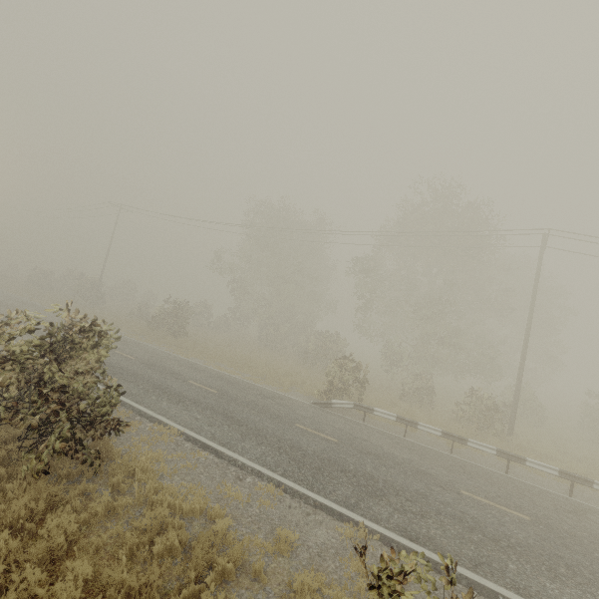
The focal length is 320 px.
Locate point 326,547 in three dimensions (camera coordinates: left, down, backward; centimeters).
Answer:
(-56, 516, -672)

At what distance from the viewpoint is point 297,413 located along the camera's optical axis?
14018mm

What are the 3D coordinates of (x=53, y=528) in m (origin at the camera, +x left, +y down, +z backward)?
(4.17, 3.89, -5.48)

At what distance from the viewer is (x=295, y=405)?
1525 centimetres

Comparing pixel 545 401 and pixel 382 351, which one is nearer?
pixel 382 351

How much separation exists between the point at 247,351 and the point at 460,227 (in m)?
20.2

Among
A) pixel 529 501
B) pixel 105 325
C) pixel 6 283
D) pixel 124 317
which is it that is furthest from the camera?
pixel 6 283

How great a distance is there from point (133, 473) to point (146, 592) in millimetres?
3002

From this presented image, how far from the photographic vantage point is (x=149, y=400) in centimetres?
1208

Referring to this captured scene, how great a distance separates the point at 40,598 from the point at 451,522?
8481 millimetres

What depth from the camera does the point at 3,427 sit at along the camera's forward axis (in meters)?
8.29

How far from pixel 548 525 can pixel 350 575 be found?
676cm

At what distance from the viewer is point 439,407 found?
21.6m

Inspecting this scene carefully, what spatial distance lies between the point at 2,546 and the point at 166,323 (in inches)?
936

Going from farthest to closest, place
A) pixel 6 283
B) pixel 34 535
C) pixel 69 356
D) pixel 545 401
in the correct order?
1. pixel 6 283
2. pixel 545 401
3. pixel 69 356
4. pixel 34 535

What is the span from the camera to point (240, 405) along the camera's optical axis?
13425mm

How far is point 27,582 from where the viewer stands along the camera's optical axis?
4.75m

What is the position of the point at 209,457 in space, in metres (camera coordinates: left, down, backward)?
(2.57, 4.56, -9.24)

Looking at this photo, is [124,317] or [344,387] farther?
[124,317]

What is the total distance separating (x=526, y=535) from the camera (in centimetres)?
826

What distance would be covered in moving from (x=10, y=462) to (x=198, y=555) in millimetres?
5413

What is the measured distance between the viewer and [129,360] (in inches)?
654

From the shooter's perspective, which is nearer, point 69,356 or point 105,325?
point 69,356
